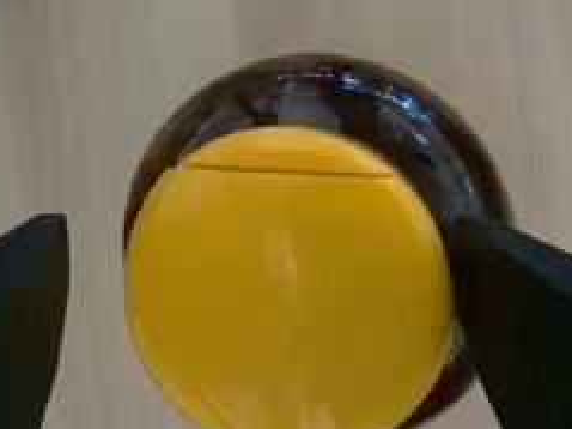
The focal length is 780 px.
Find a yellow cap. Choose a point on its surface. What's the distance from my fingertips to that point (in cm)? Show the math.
Where the fingertips would meet: at (270, 243), depth: about 10.9 cm
Yellow cap: at (290, 284), depth: about 9.9 cm
Ahead = object depth - fingertip depth = 9.9 - 10.9 = -1.0 cm
Right of the fingertips: about 0.2 cm
Down from the fingertips: about 0.4 cm
Total distance = sqrt(ahead^2 + right^2 + down^2) = sqrt((-1.0)^2 + 0.2^2 + 0.4^2) = 1.1 cm
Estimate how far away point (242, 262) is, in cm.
10.0
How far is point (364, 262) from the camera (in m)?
0.097
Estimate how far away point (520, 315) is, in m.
0.087
